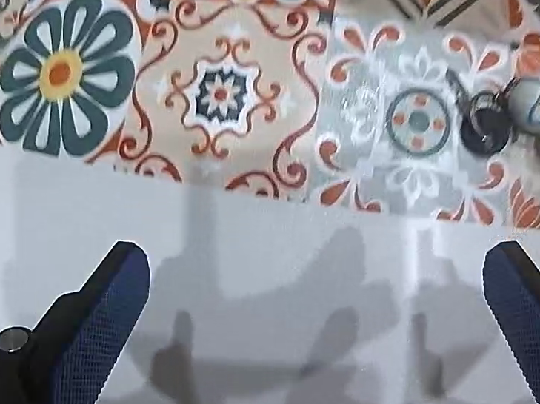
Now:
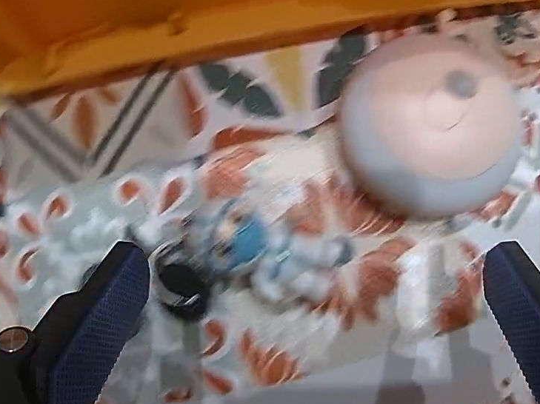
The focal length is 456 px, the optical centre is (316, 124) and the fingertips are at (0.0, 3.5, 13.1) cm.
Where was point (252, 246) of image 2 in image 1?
out of view
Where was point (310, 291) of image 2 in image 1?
out of view
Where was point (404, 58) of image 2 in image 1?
out of view
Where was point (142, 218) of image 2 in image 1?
[465, 68]
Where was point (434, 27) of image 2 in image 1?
out of view
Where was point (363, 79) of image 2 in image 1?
out of view
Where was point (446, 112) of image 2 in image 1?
out of view
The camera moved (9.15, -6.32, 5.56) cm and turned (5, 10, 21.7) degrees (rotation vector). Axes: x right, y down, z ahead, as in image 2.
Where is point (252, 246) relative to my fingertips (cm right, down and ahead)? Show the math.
In image 1: out of view, so can't triangulate
Depth by eye ~ 14.2 cm
Right of the camera = (x - centre x) * depth / focal length = (252 - 316) * 14.2 / 456 = -2.0 cm
Down from the camera = (y - centre y) * depth / focal length = (246 - 124) * 14.2 / 456 = 3.8 cm
From the fingertips = (right, down, depth) - fingertips = (-2.0, 3.8, 14.2) - (0.0, 3.5, 13.1) = (-2.0, 0.3, 1.1) cm
Between the fingers? maybe
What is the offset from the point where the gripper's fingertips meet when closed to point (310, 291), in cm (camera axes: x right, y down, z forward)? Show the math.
In image 1: out of view, so can't triangulate
Depth by eye ~ 14.8 cm
Right of the camera ~ -0.2 cm
Down from the camera ~ 5.7 cm
From the fingertips = (right, down, depth) - fingertips = (-0.2, 5.7, 14.8) - (0.0, 3.5, 13.1) = (-0.2, 2.2, 1.7) cm
Between the fingers? no
